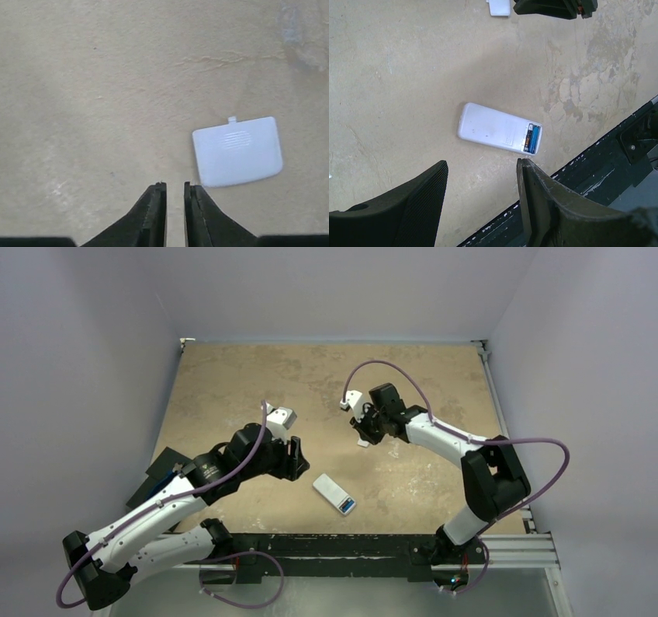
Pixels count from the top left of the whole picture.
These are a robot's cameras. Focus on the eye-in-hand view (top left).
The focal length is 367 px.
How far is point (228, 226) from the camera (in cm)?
9.1
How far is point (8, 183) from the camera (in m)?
0.209
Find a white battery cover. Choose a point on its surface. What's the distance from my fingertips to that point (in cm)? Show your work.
Where the fingertips would meet: pixel (176, 181), depth ~ 14.8 cm
White battery cover: pixel (238, 153), depth ~ 21.4 cm
Forward = object depth - fingertip depth = 21.4 - 14.8 = 6.6 cm
Right of the fingertips ~ 3.5 cm
Down from the fingertips ~ -0.5 cm
Total distance = sqrt(forward**2 + right**2 + down**2) = sqrt(6.6**2 + 3.5**2 + (-0.5)**2) = 7.5 cm
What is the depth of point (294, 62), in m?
0.212
